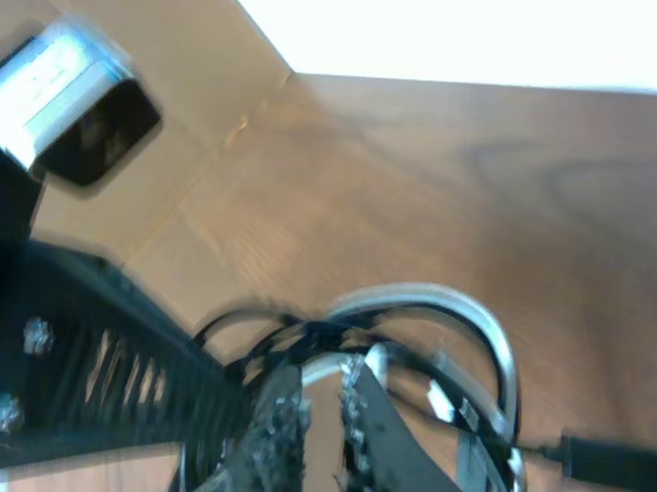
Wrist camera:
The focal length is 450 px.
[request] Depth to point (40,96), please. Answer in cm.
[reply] 12.0cm.
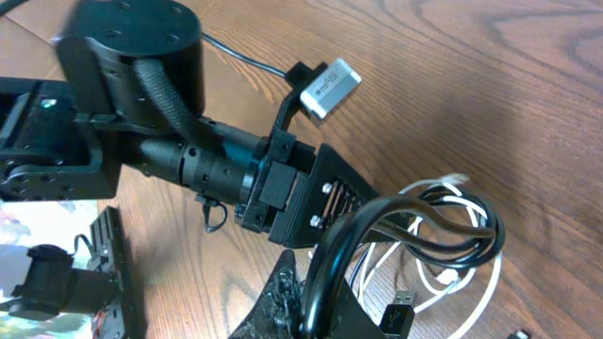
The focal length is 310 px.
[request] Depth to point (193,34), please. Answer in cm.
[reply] 15.9cm.
